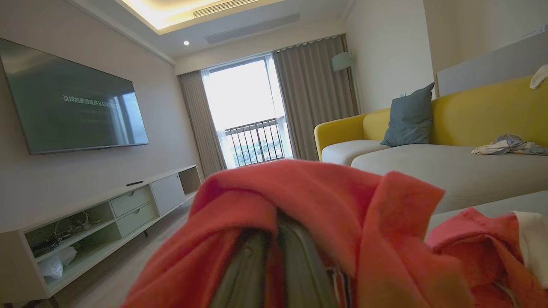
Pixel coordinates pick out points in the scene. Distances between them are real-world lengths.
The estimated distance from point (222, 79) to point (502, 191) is 3.65 m.
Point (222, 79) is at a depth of 3.62 m.
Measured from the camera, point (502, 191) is 0.62 m away.
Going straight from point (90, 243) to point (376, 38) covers 3.28 m.
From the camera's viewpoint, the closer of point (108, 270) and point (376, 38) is point (108, 270).
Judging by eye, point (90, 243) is 1.38 m from the camera.
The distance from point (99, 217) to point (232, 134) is 2.49 m.
